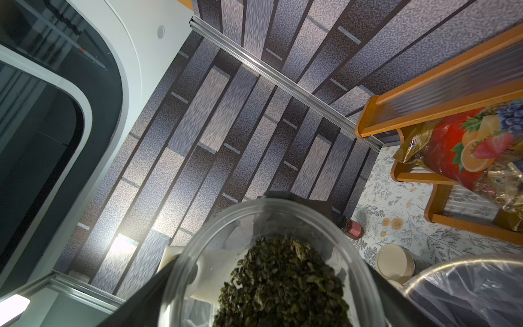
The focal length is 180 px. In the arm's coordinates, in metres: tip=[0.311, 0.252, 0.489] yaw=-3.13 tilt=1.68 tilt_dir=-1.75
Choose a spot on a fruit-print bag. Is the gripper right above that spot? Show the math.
Fruit-print bag: pixel (467, 145)
Going straight down, the gripper lands at: (265, 269)
Error right in the picture ≈ 0.199 m
Error up in the picture ≈ 0.219 m
Picture right, in the arm's axes = (cos(yaw), sin(yaw)) = (cos(-3.13), sin(-3.13)) = (-1.000, -0.012)
Picture up, in the arm's axes = (-sin(yaw), cos(yaw)) = (0.012, -1.000)
Move = error right × picture right + error up × picture up = 0.199 × (-1.000, -0.012) + 0.219 × (0.012, -1.000) = (-0.196, -0.221) m
Target = tip + move = (0.311, 0.252) + (-0.196, -0.221) = (0.115, 0.031) m
Length of the move = √((-0.196)² + (-0.221)²) = 0.295 m
Lined up (within 0.02 m)? 0.295 ≥ 0.02, so no
